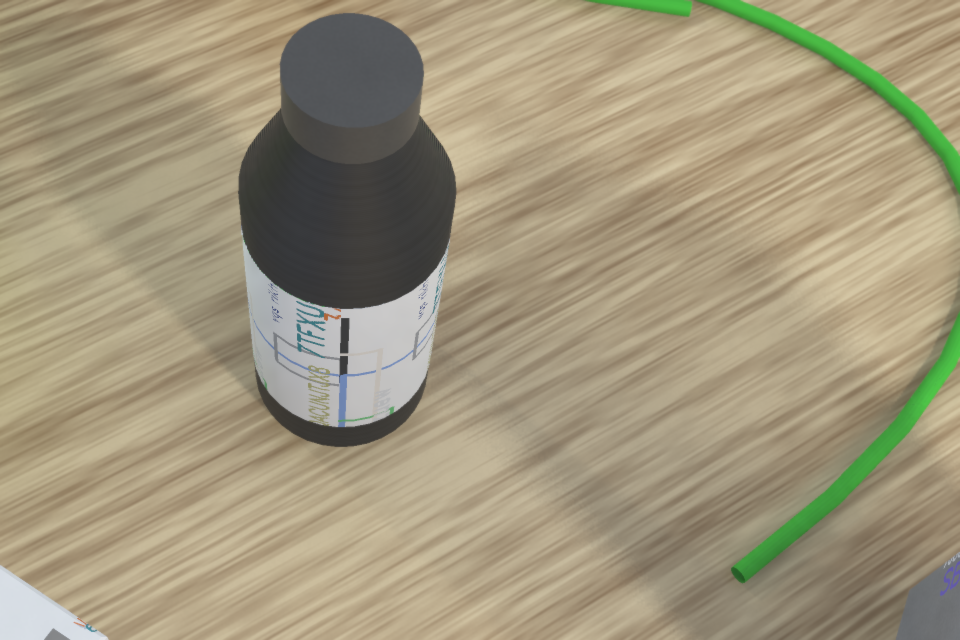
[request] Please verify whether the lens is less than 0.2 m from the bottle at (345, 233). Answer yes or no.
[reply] no
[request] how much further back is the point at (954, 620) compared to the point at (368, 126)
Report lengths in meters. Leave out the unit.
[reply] 0.066
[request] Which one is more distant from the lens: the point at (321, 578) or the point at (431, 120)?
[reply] point at (431, 120)
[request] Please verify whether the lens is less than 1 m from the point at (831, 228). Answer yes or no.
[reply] yes
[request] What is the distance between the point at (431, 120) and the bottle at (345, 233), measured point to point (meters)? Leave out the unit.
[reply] 0.161
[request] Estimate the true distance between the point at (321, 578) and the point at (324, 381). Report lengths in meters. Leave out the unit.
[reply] 0.059
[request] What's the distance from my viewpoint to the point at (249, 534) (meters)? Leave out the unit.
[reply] 0.380
